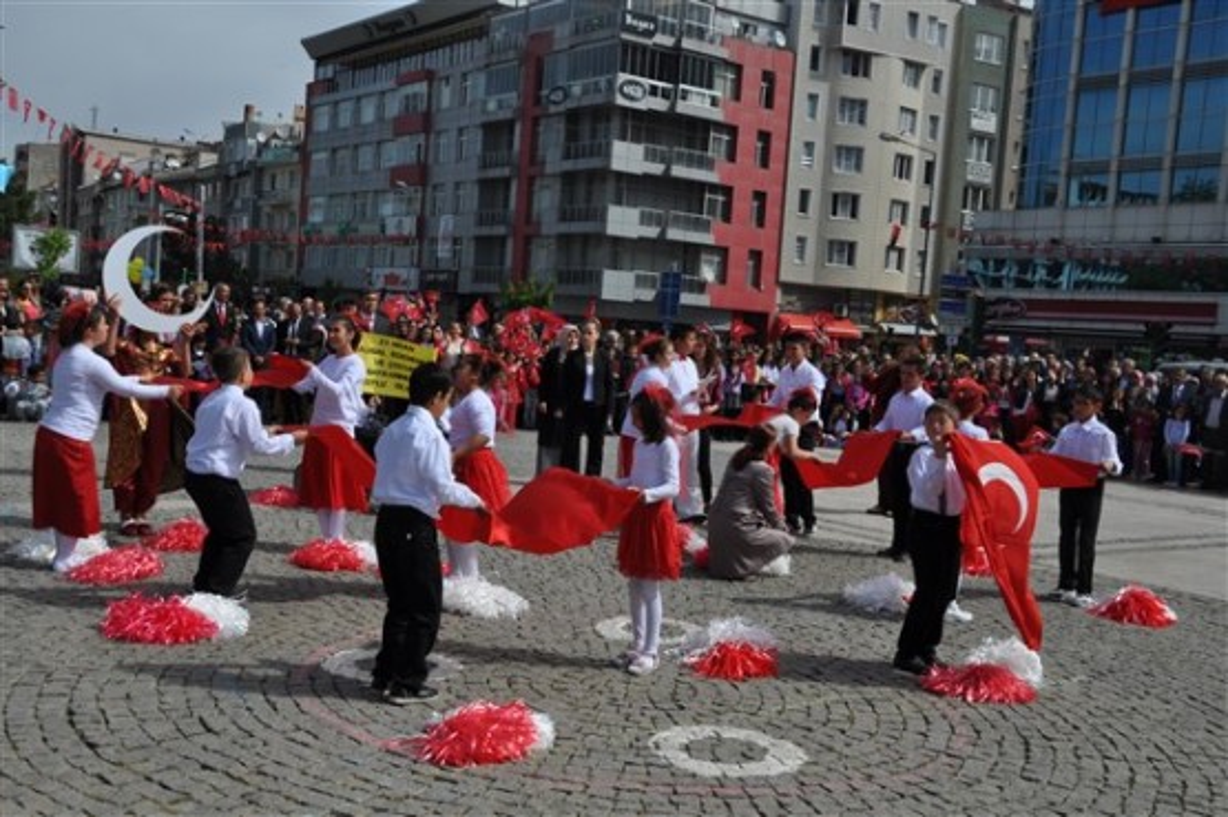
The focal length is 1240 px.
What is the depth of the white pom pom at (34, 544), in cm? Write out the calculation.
Endpoints: (7, 550), (55, 550)
Physical span ≈ 35.1 cm
Span in the image = 55 - 7 = 48 px
Depth = focal length × physical span / span in the image = 1240 × 35.1 / 48 = 906.8 cm
